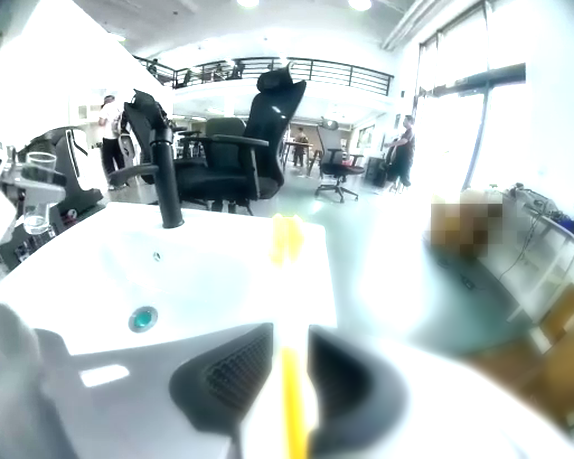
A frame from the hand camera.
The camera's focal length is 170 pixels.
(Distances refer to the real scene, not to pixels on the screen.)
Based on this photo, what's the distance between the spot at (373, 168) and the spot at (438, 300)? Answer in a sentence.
From the spot at (373, 168) to the spot at (438, 300) it is 475.9 cm.
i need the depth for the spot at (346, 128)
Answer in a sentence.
The range from the camera to the spot at (346, 128) is 589.2 cm.
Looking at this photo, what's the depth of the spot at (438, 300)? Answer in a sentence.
The spot at (438, 300) is at a depth of 80.2 cm.
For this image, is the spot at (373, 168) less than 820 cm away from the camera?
yep
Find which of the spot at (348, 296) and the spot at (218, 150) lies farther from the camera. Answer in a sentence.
Measured from the camera, the farther of the spot at (348, 296) and the spot at (218, 150) is the spot at (218, 150).
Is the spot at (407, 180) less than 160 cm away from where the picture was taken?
nope
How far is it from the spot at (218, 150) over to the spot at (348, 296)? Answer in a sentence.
A string stretched from the spot at (218, 150) to the spot at (348, 296) would measure 127.2 cm.
